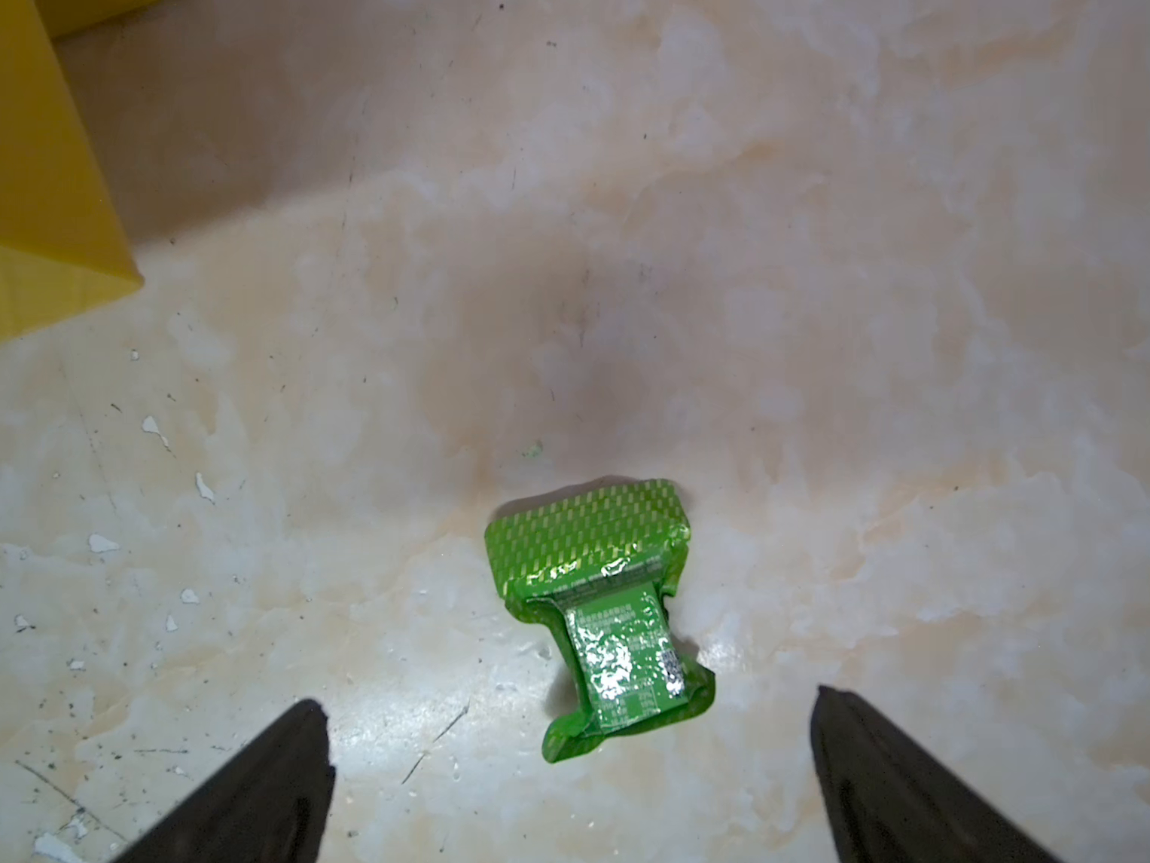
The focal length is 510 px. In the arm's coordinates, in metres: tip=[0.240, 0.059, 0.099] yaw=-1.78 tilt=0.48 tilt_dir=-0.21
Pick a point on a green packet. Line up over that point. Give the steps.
Green packet: pixel (589, 557)
Going straight down, the gripper lands at: (577, 600)
Gap right in the image ≈ 0.004 m
Gap up in the image ≈ 0.013 m
Image right, in the arm's axes = (cos(yaw), sin(yaw)) = (cos(-1.78), sin(-1.78)) = (-0.208, -0.978)
Image up, in the arm's axes = (-sin(yaw), cos(yaw)) = (0.978, -0.208)
Move = gap right × image right + gap up × image up = 0.004 × (-0.208, -0.978) + 0.013 × (0.978, -0.208) = (0.012, -0.007) m
Target = tip + move = (0.240, 0.059) + (0.012, -0.007) = (0.252, 0.052) m
Distance to move = √(0.012² + (-0.007)²) = 0.014 m
Lined up before the move (within 0.02 m)? 0.014 < 0.02, so yes
